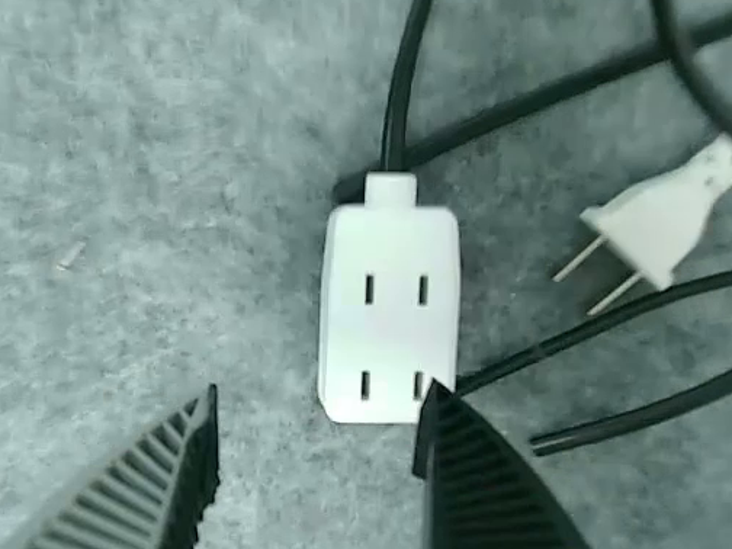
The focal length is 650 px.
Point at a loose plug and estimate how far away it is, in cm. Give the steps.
Pixel: (654, 225)
Edge pixels: (633, 184), (677, 264)
Apparent size = sqrt((677 - 633)^2 + (264 - 184)^2) = 91 px
Actual size ≈ 2.1 cm
Distance from the camera = focal length * actual size / apparent size = 650 * 2.1 / 91 = 15.0 cm
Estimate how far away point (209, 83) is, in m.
0.159
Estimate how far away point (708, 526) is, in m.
0.170
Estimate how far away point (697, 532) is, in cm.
17.1
